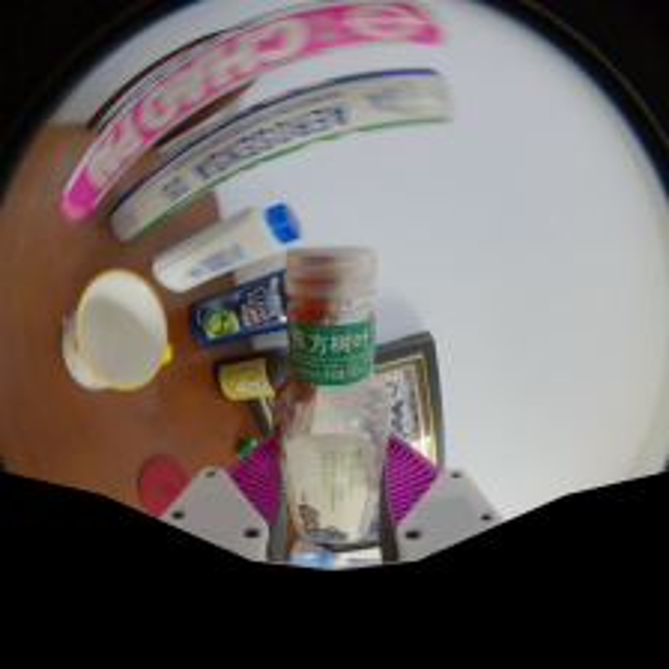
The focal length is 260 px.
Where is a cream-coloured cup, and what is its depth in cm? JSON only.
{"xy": [117, 330], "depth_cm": 18.8}
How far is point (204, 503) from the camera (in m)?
0.069
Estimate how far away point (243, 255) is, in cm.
28.6
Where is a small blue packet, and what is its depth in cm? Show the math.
Position in the image: (246, 309)
Edges: (233, 288), (244, 335)
Size in pixels = sqrt((244 - 233)^2 + (335 - 288)^2) = 48 px
Real size ≈ 6.4 cm
Distance from the camera = focal length * real size / size in pixels = 260 * 6.4 / 48 = 34.7 cm
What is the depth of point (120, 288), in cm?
16.8
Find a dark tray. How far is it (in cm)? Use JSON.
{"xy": [410, 371], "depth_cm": 44.2}
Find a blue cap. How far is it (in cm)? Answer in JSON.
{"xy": [282, 222], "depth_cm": 26.1}
